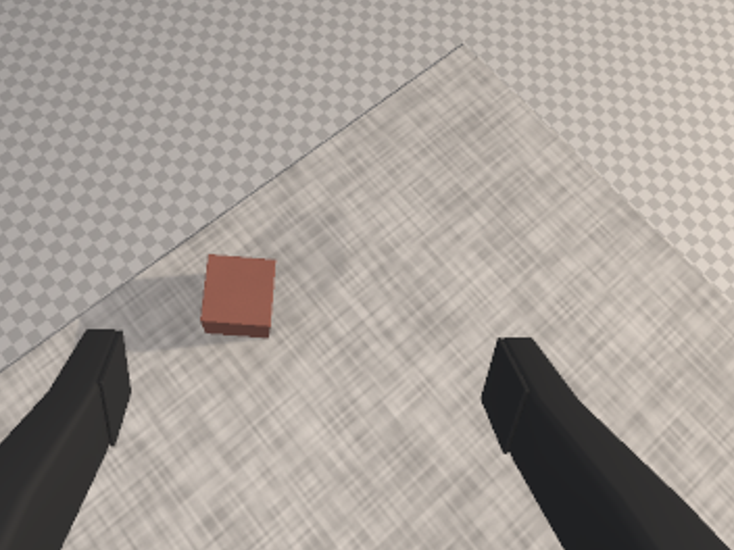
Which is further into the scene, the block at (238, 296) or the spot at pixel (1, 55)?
Comparing the block at (238, 296) with the spot at pixel (1, 55), the object at greater depth is the spot at pixel (1, 55).
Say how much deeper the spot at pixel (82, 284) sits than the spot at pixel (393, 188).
Along the optical axis, the spot at pixel (82, 284) is offset behind the spot at pixel (393, 188) by 29.5 inches.
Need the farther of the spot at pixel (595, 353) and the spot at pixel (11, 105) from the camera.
Given the spot at pixel (595, 353) and the spot at pixel (11, 105), the farther one from the lens is the spot at pixel (11, 105).
